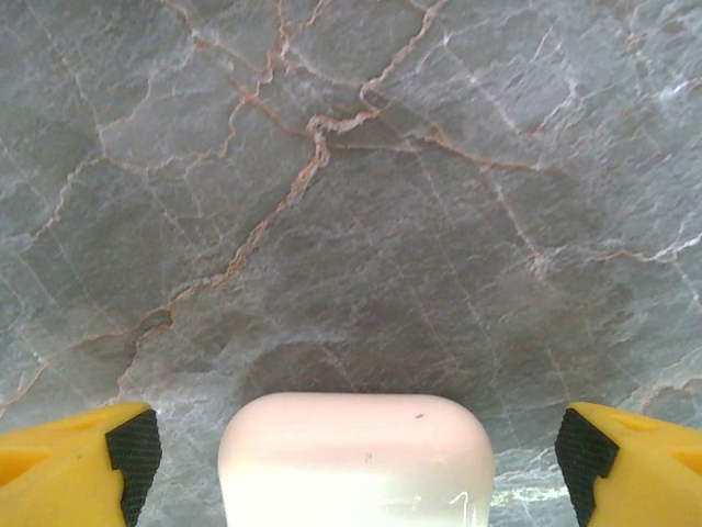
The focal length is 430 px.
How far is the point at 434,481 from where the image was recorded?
0.086m

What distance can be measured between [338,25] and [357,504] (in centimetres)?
9.5

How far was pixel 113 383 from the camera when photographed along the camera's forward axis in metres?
0.106

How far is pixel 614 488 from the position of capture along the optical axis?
0.073 m

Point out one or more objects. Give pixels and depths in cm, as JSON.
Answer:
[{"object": "white charging case", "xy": [357, 452], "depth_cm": 8.6}]

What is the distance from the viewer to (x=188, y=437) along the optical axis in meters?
0.109

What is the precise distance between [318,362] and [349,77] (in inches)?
2.47

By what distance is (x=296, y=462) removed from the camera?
8.7 centimetres

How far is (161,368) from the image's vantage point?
104 millimetres

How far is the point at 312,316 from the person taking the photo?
0.098 m

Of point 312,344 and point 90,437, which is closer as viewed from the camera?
point 90,437

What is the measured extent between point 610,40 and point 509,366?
0.225 ft

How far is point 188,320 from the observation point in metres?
0.100

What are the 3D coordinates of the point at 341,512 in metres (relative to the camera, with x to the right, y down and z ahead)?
(-0.003, 0.052, 0.088)

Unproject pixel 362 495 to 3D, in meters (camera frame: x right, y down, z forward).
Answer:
(0.001, 0.048, 0.087)

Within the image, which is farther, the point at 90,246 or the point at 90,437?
the point at 90,246
